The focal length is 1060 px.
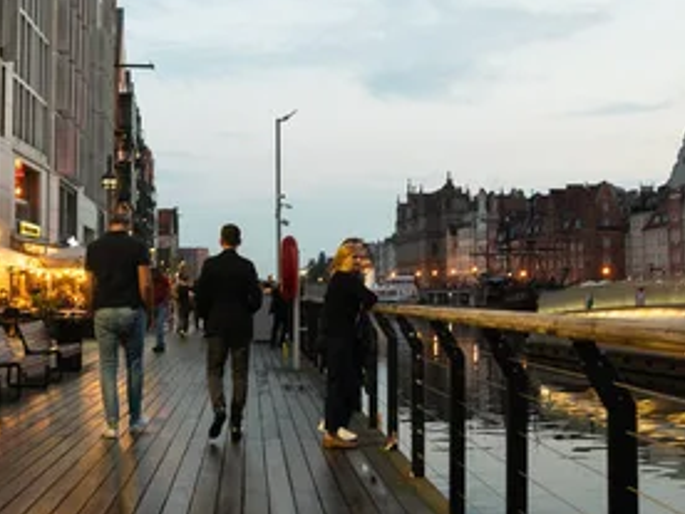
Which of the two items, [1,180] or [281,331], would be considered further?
[1,180]

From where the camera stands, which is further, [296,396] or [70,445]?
[296,396]

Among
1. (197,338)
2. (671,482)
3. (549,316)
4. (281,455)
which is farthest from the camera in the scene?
(197,338)

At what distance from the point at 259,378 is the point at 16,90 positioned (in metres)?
29.6

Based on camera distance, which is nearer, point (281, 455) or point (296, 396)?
point (281, 455)

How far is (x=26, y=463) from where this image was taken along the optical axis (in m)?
8.23

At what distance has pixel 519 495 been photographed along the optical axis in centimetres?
490

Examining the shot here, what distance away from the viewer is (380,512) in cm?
656

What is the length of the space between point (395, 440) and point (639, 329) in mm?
6145

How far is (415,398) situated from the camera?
7.99 m

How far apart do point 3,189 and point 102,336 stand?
32673 millimetres

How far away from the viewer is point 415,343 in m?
8.19

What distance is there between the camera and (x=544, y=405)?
21898 mm

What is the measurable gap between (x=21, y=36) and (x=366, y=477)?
39441mm

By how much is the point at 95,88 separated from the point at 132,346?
6037 cm

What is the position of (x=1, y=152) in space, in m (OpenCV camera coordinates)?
(-13.08, -3.98, 39.73)

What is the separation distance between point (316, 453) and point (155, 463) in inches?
55.2

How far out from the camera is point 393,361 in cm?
1002

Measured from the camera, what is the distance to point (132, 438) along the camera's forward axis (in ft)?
32.0

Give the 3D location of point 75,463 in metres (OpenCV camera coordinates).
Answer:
(-2.09, 1.61, 8.27)

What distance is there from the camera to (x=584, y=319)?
14.4ft

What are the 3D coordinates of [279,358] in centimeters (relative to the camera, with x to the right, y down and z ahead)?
(-131, 207, 2181)

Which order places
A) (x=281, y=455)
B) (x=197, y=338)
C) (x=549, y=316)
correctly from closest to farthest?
(x=549, y=316) → (x=281, y=455) → (x=197, y=338)
